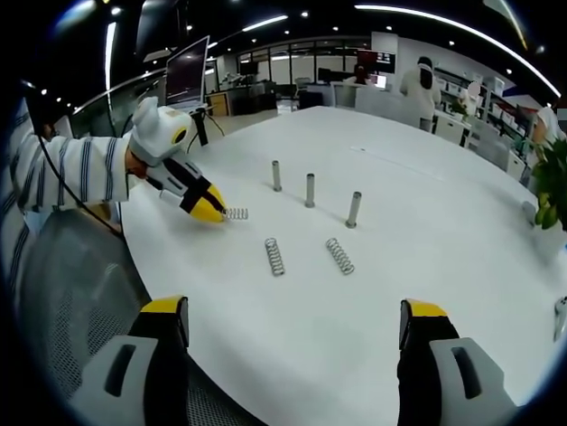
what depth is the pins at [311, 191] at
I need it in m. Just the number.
0.298
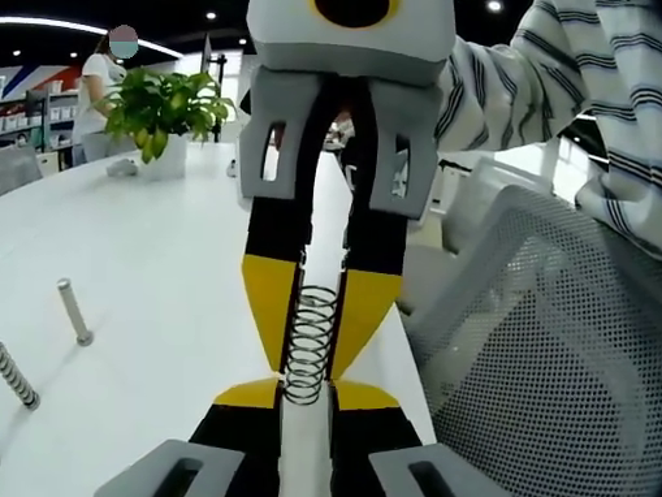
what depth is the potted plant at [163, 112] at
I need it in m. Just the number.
0.524
